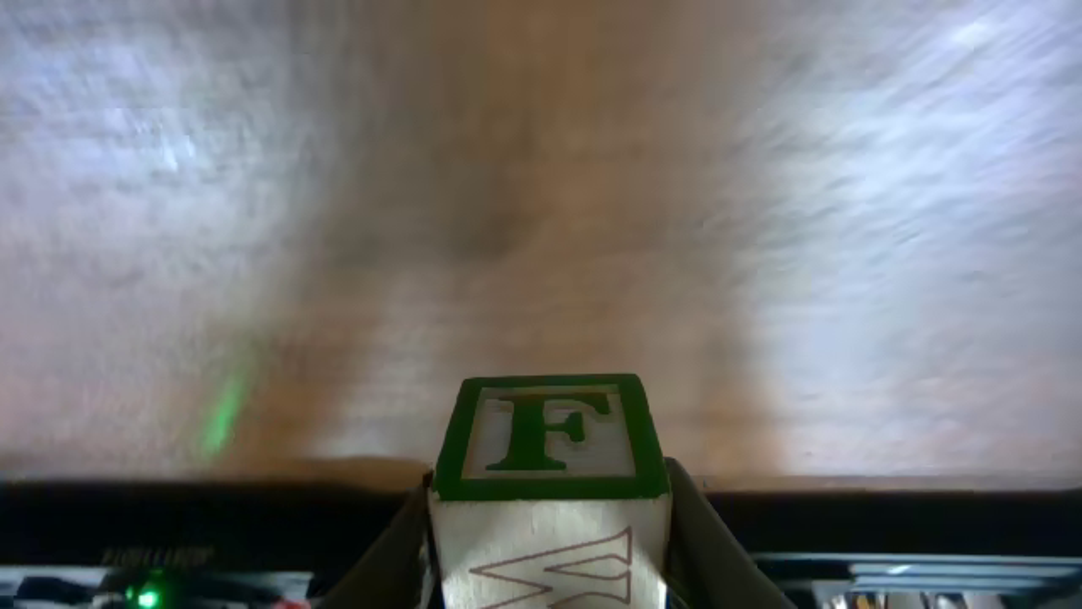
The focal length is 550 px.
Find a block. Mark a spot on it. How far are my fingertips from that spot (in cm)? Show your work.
Where the fingertips would meet: at (536, 499), depth ≈ 9.5 cm
Block: at (550, 499), depth ≈ 6.8 cm
Forward = object depth - fingertip depth = 6.8 - 9.5 = -2.7 cm
Right of the fingertips ≈ 0.2 cm
Down from the fingertips ≈ -0.9 cm
Straight-line distance = sqrt(forward^2 + right^2 + down^2) = sqrt((-2.7)^2 + 0.2^2 + (-0.9)^2) = 2.9 cm
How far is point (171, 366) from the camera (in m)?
0.147
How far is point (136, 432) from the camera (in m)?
0.182
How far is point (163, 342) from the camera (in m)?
0.138
